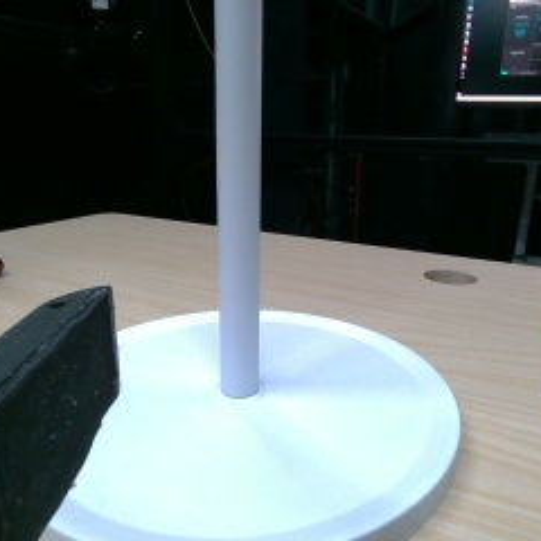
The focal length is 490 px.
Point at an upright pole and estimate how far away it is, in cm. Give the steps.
Location: (237, 190)
Edge pixels: (217, 199), (260, 199)
Size in pixels = 260 - 217 = 43 px
Real size ≈ 1.9 cm
Distance from the camera = focal length · real size / size in pixels = 490 · 1.9 / 43 = 21.7 cm
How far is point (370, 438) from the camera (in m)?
0.20
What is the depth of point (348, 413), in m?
0.22
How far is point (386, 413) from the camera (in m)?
0.22
